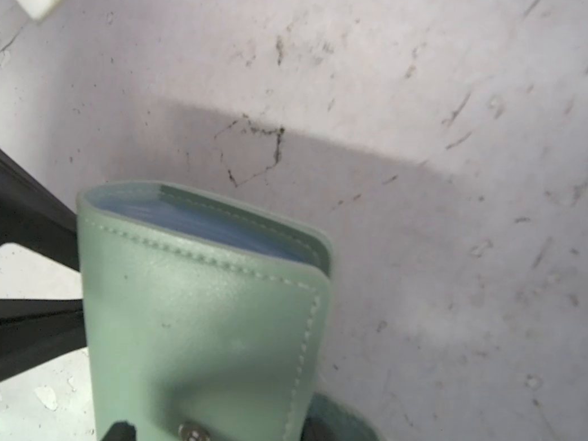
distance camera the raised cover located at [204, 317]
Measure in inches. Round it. The raised cover located at [204, 317] sits about 3 inches away.
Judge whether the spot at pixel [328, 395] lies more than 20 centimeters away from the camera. no
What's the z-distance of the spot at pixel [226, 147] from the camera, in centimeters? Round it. Approximately 13 centimeters.
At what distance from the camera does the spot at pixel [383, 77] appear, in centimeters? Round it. Approximately 11 centimeters.
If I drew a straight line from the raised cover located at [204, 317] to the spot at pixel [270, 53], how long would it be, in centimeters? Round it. Somewhere around 8 centimeters.
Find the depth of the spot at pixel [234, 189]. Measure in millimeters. Its depth is about 129 millimeters.
